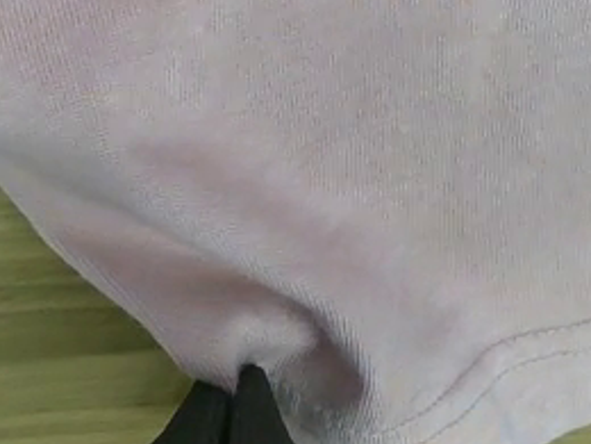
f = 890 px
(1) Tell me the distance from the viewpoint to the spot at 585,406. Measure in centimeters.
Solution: 18.3 cm
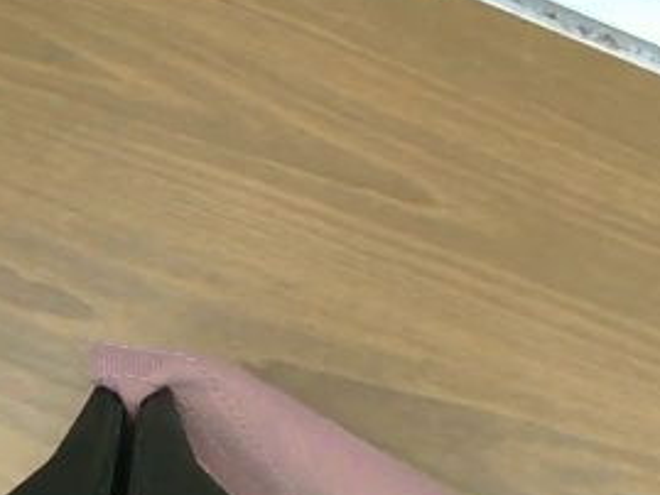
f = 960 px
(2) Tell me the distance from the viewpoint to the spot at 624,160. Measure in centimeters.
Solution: 33.3 cm
